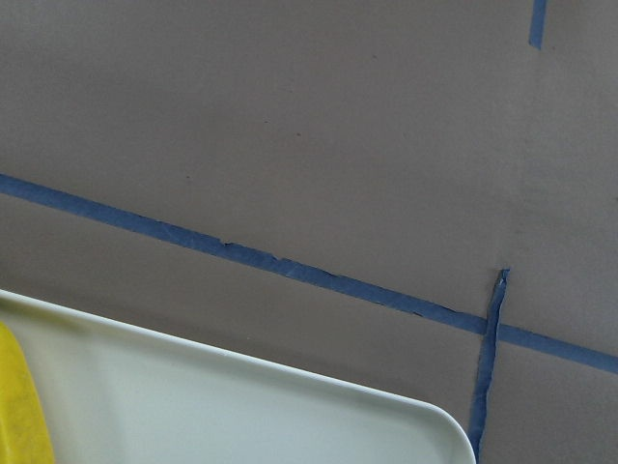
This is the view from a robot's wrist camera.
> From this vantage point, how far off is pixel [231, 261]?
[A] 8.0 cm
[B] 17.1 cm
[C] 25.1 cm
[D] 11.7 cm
C
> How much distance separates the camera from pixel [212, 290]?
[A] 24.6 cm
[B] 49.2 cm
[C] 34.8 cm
A
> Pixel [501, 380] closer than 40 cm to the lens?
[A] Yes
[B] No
A
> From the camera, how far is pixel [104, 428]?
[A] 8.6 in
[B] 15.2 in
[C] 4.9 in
A
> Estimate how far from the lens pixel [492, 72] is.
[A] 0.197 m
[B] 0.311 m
B
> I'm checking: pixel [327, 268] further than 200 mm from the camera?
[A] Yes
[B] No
A
